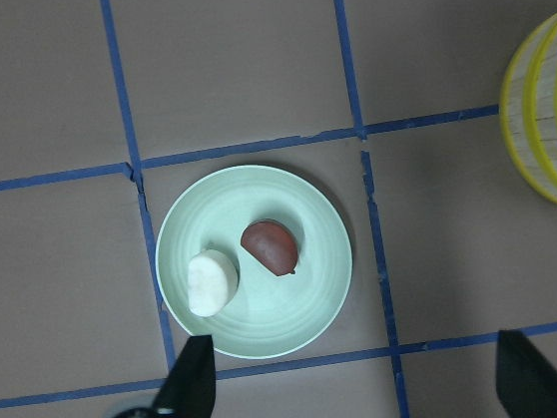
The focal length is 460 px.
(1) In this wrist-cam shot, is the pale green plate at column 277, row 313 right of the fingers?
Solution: no
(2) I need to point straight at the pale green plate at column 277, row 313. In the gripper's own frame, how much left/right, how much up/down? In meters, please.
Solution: 0.057 m to the left and 0.122 m down
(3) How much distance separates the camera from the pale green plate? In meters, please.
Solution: about 0.494 m
